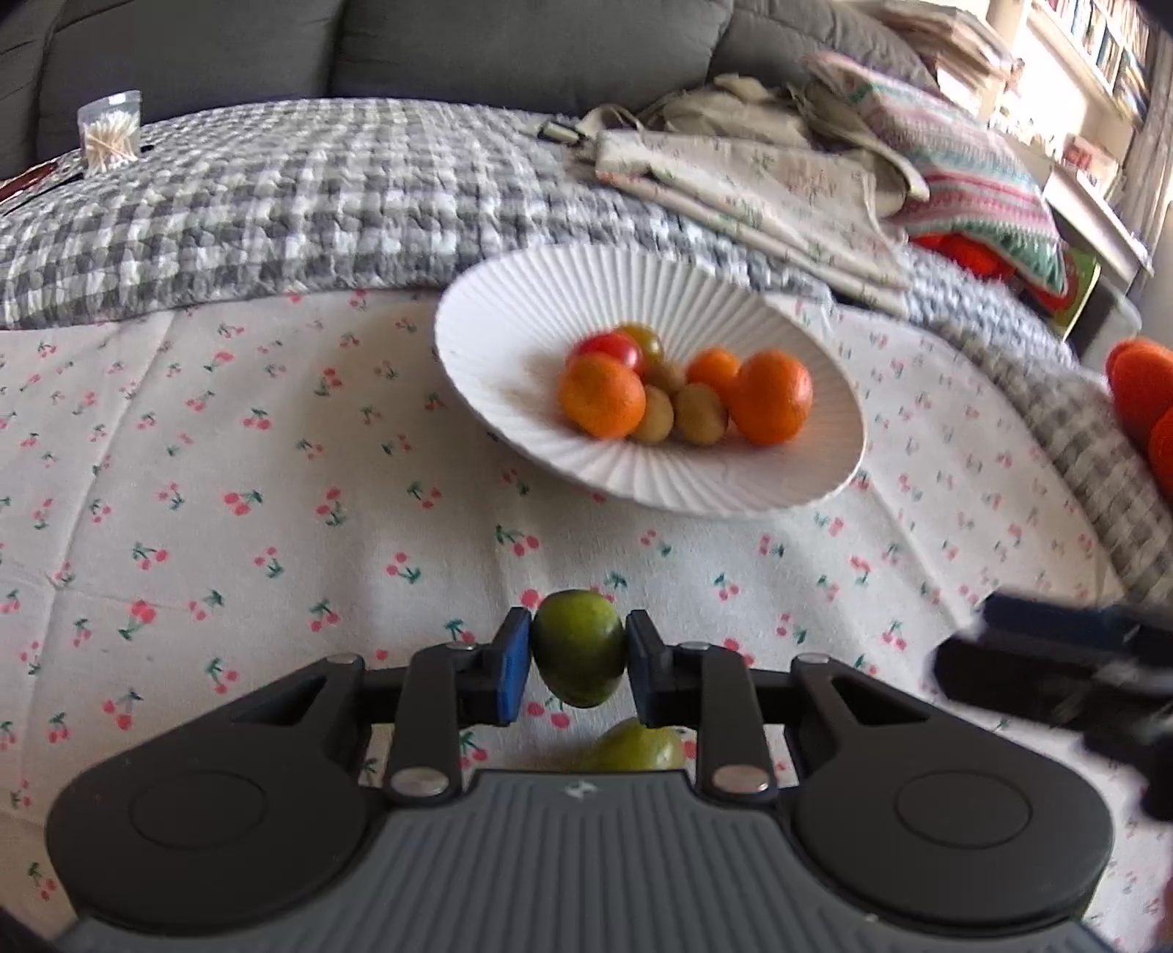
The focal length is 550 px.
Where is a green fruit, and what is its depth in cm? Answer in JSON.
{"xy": [576, 633], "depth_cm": 13.4}
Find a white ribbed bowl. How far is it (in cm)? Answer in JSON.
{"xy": [511, 319], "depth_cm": 27.2}
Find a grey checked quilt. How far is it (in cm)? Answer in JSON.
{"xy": [320, 193], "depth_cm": 29.2}
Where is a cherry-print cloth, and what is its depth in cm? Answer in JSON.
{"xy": [234, 494], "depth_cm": 19.6}
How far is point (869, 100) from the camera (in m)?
0.501
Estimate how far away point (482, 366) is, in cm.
23.0
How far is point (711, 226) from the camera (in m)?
0.388
